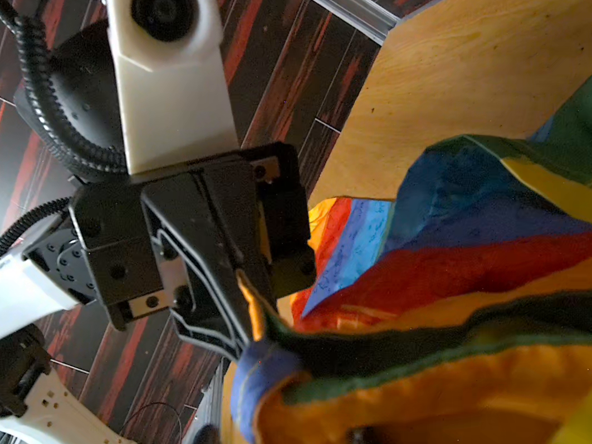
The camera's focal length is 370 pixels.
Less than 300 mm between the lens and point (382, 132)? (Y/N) N
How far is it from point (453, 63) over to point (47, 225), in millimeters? distance from point (453, 63) to point (47, 225) is roughly 399 mm
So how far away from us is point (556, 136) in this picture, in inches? The camera is separated from point (556, 136) by 8.8 in.
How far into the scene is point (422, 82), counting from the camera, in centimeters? Point (422, 82) sits 45.2 cm from the camera.
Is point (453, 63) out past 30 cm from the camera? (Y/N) Y
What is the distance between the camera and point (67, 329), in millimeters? The distance from the camera to point (67, 329) is 770 mm.
